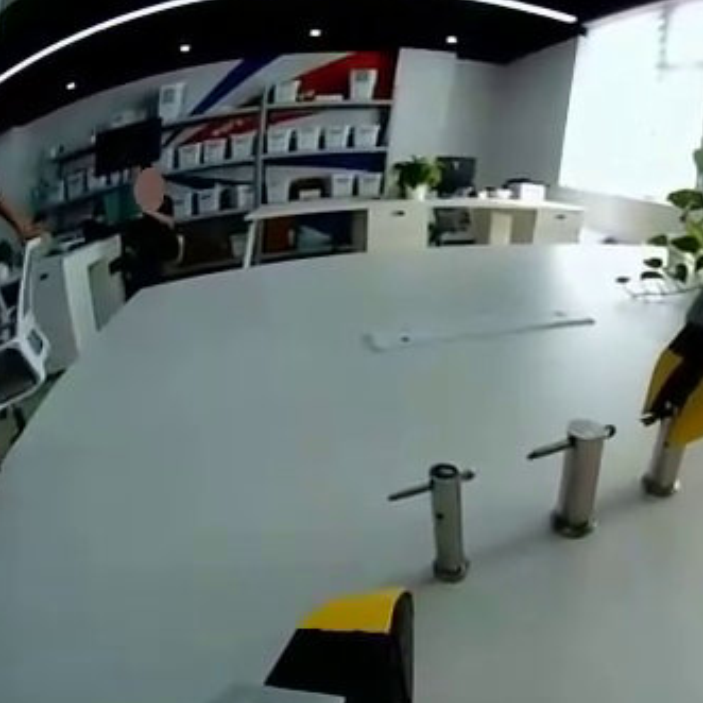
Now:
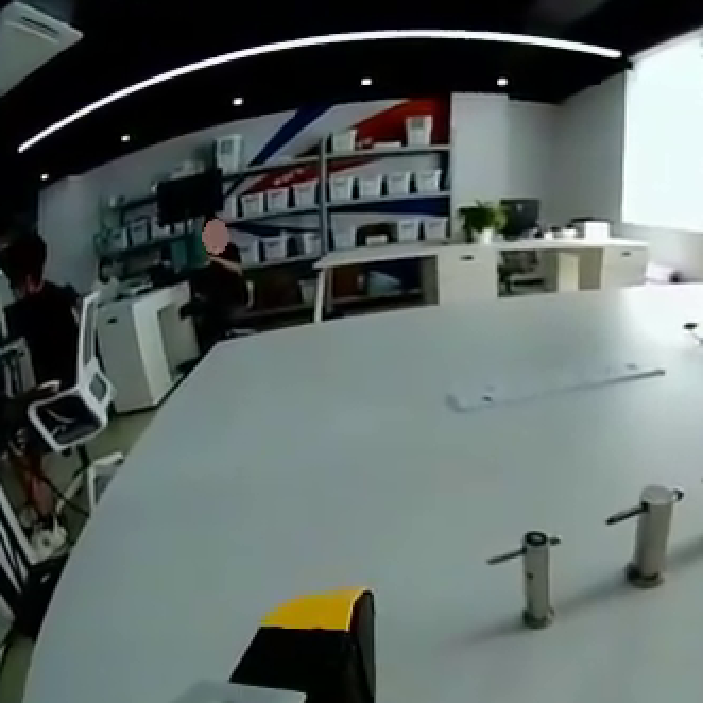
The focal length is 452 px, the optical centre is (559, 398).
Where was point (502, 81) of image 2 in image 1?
[451, 39]
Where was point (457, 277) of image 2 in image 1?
[387, 232]
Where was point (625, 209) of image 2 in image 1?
[562, 172]
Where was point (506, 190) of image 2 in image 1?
[444, 147]
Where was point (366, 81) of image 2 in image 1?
[314, 32]
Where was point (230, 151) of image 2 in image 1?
[172, 101]
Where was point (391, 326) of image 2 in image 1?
[314, 271]
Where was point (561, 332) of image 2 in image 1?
[486, 279]
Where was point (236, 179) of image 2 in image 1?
[175, 129]
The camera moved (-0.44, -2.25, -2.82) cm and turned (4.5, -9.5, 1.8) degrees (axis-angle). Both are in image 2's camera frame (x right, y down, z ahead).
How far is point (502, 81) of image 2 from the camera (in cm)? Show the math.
In image 1: (451, 39)
Lens distortion: too large to triangulate
Depth: about 455.0 cm
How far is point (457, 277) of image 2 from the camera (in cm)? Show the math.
In image 1: (387, 232)
Lens distortion: too large to triangulate
Depth: about 282.3 cm
